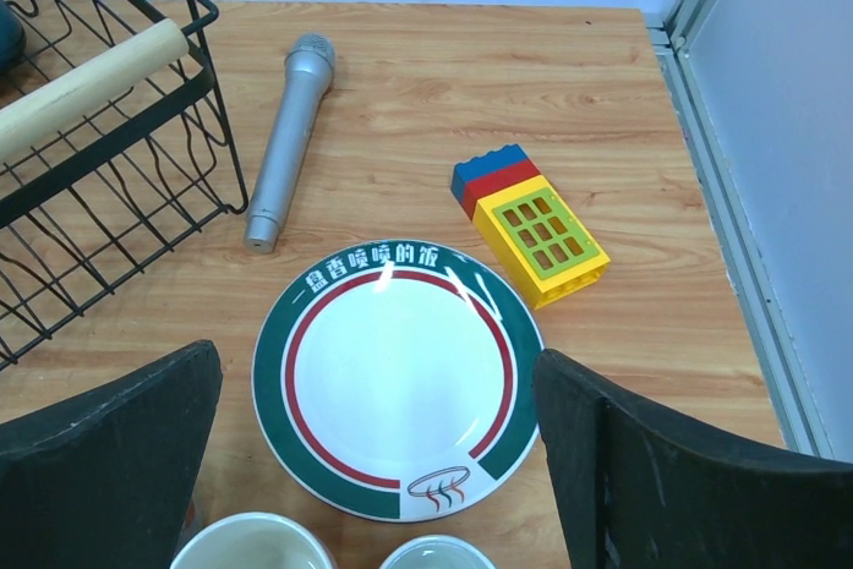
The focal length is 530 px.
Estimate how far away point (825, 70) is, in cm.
43.0
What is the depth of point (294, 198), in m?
0.466
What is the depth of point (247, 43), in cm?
56.3
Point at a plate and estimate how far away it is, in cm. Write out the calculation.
Pixel: (398, 345)
Opposite edges: (386, 520), (406, 240)
Size in the image = √((406 - 386)² + (520 - 240)²) = 281 px
Physical size ≈ 19.8 cm
Depth = focal length · physical size / size in the image = 530 · 19.8 / 281 = 37.3 cm
